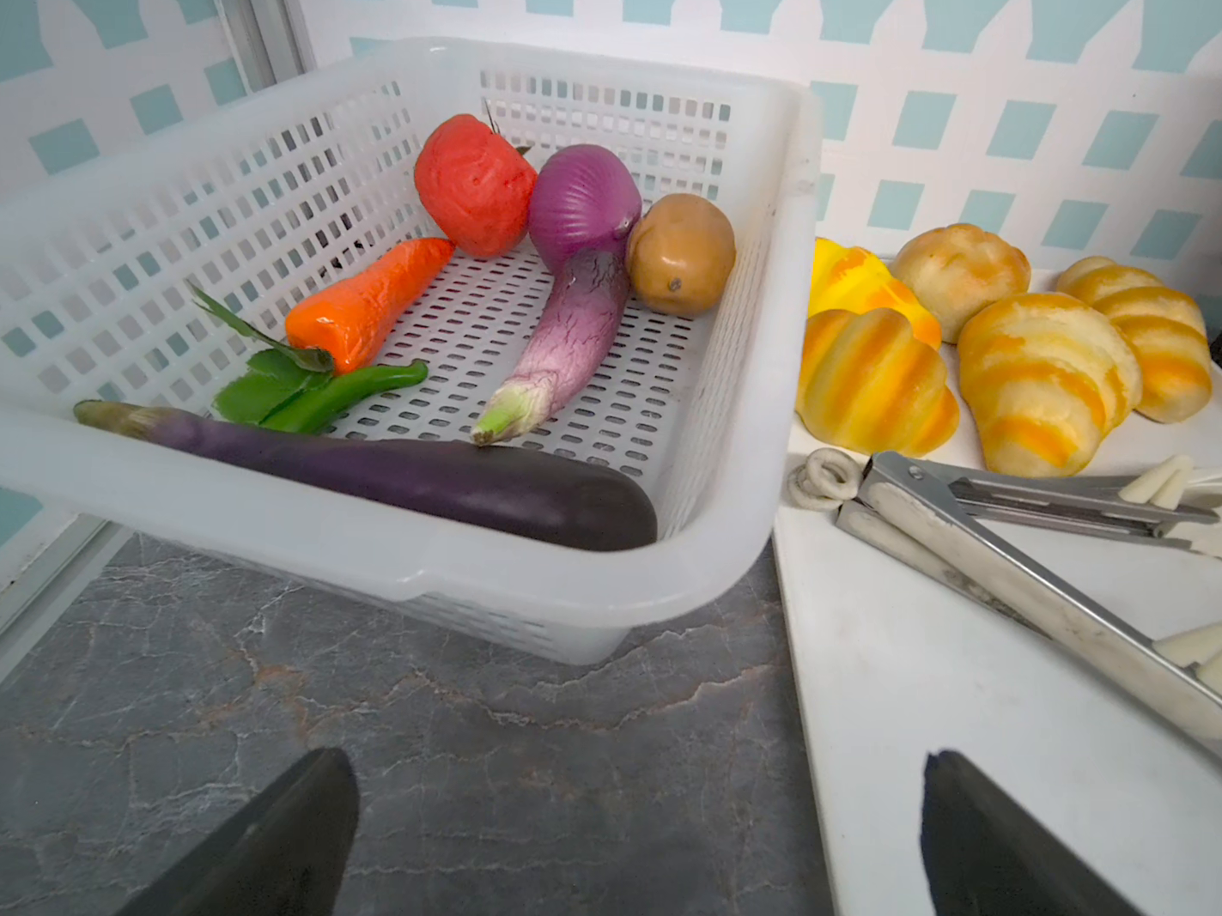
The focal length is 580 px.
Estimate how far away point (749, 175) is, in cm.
35.3
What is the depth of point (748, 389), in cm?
14.5
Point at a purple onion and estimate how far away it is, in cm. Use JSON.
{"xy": [585, 197], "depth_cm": 32.0}
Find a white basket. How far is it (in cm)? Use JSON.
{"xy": [30, 312], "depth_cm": 19.1}
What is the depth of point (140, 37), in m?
0.30
